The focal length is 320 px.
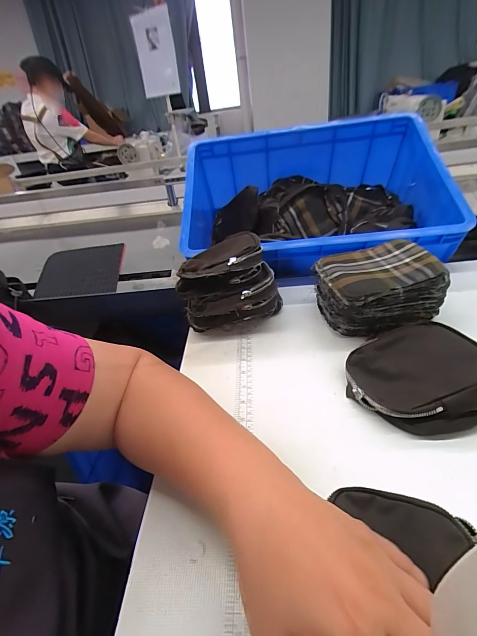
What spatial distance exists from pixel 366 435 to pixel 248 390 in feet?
0.463

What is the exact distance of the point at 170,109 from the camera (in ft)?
5.307

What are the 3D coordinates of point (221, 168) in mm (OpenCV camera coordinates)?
(-43, -383, 826)

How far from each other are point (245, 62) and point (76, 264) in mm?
2029

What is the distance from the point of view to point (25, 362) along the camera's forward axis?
0.792 feet

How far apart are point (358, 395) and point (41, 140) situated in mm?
2280

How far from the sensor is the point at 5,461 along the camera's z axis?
0.235 metres

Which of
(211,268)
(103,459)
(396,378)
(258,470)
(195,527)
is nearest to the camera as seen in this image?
(258,470)

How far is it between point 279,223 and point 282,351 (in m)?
0.319

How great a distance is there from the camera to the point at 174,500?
0.300 metres

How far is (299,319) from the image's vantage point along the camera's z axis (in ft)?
1.687

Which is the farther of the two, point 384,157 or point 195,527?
point 384,157

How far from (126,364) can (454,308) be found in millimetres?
476

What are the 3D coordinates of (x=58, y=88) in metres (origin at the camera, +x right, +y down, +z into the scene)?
(-0.962, -1.230, 1.727)

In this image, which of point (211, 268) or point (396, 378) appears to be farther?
point (211, 268)

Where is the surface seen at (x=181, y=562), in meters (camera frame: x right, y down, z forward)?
(-0.046, 0.196, 0.259)

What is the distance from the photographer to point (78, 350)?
0.973 ft

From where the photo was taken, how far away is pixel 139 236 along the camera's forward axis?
920 millimetres

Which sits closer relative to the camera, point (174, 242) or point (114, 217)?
point (174, 242)

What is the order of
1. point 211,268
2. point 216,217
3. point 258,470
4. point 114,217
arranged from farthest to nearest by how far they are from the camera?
point 114,217, point 216,217, point 211,268, point 258,470

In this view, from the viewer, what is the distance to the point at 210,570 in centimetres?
25.2

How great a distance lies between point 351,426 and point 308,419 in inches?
1.78

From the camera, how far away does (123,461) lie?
792 millimetres
